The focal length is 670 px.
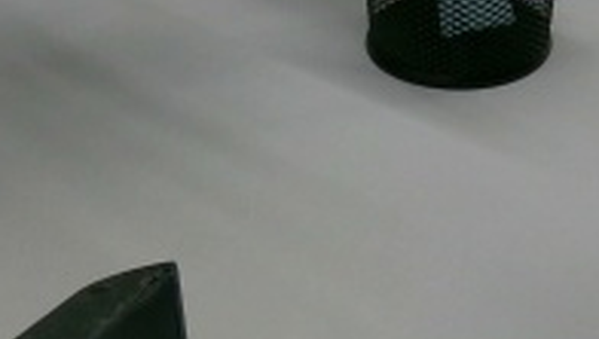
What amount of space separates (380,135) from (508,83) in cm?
6.3

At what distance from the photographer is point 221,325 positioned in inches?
7.58

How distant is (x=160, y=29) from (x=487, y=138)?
176 millimetres

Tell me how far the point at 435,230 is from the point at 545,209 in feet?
0.124

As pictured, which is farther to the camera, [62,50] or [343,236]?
[62,50]

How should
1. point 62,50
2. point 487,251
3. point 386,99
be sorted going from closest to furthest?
point 487,251
point 386,99
point 62,50

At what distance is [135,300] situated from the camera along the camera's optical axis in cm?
8.1

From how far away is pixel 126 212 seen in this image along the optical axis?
0.239 meters

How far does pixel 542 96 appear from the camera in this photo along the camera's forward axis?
26.1 centimetres

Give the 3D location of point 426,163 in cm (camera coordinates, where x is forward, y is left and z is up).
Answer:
(23.7, -4.6, 0.2)

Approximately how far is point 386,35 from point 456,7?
0.116 feet

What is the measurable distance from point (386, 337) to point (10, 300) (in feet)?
0.370

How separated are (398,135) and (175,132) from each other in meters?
0.086

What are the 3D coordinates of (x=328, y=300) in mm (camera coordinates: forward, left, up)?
(193, -9, -38)

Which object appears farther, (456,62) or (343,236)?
(456,62)

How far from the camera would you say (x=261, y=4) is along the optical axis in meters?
0.357

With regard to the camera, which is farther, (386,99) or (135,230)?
(386,99)

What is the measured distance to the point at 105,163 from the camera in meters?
0.263

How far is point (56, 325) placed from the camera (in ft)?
0.253

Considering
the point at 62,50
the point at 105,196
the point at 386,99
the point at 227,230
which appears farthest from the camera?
the point at 62,50

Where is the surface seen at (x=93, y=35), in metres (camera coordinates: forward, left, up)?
(0.348, 0.094, 0.062)

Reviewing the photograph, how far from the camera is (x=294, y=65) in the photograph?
303 mm

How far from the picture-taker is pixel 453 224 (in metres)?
0.211
